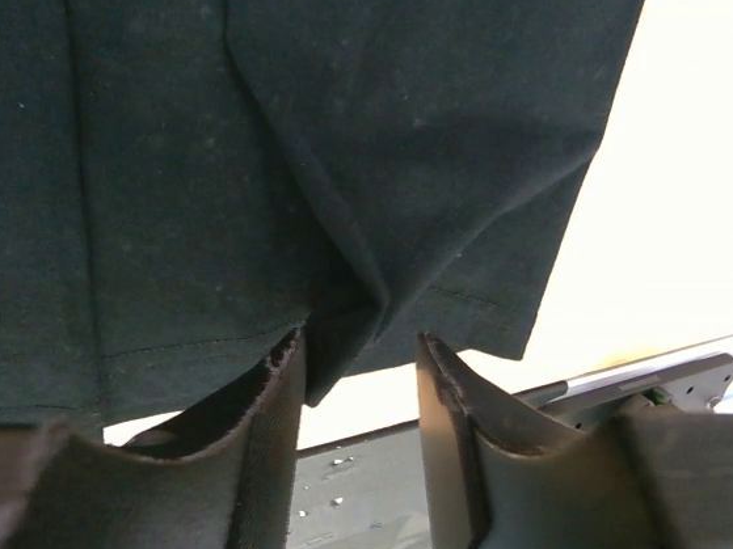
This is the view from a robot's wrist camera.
Could you estimate how far the spot at pixel 308,159 is from the camera? Roughly is fine. 15 centimeters
Could you estimate how far the spot at pixel 314,197 is from the camera? Roughly is fine. 15 centimeters
Could you estimate how far the spot at pixel 172,92 is from the camera? Roughly is fine. 13 centimeters
Could you estimate how far the spot at pixel 571,312 is from the camera? Roughly is fine. 25 centimeters
